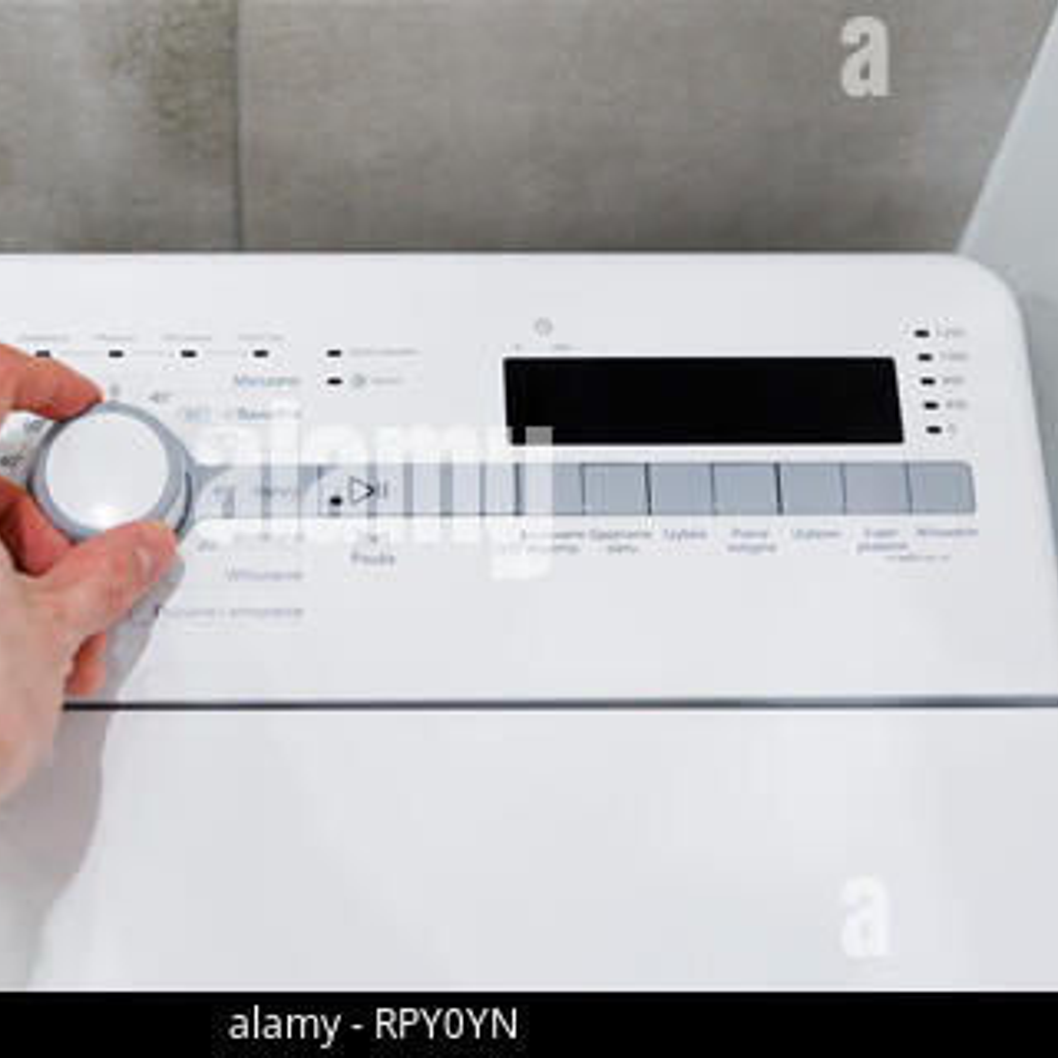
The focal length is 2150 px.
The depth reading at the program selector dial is 0.666 m.
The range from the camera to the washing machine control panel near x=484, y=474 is 0.684 m.
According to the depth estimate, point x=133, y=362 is 0.696 m from the camera.
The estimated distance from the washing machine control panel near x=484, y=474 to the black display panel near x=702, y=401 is 0.075 m.
